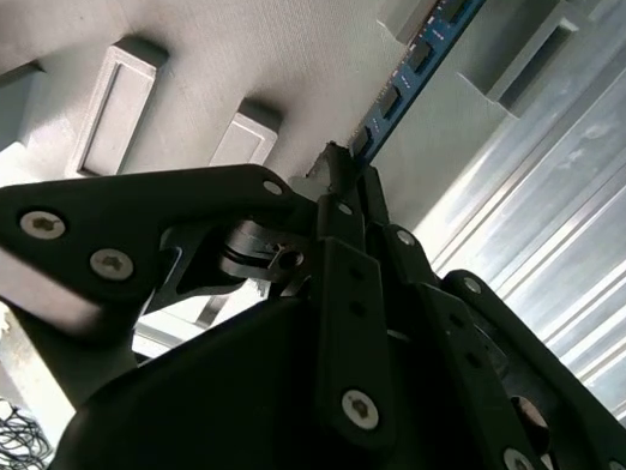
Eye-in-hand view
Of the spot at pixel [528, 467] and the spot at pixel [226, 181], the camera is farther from the spot at pixel [226, 181].
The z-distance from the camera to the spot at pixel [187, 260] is 10 cm.
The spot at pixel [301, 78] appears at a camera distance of 17 cm.
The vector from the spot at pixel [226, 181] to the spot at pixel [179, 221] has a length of 2 cm.
